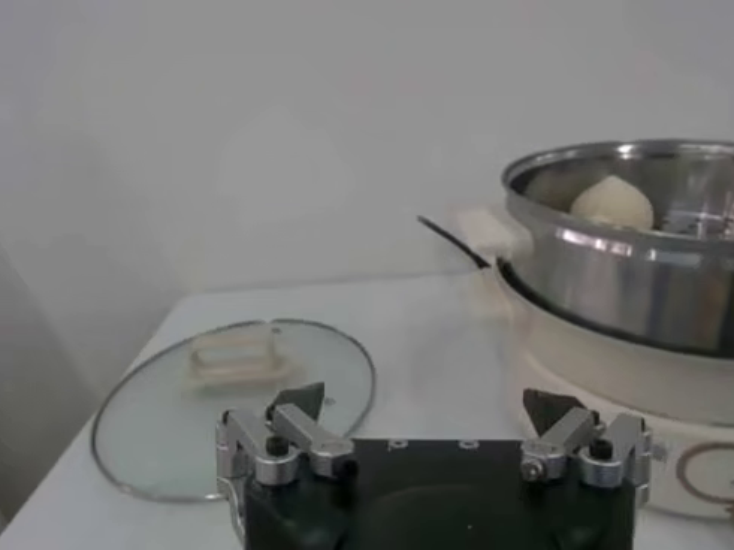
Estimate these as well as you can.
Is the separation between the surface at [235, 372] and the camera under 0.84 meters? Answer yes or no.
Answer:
yes
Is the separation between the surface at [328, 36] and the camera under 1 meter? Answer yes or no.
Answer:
yes
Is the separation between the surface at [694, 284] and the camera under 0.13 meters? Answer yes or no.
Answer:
no
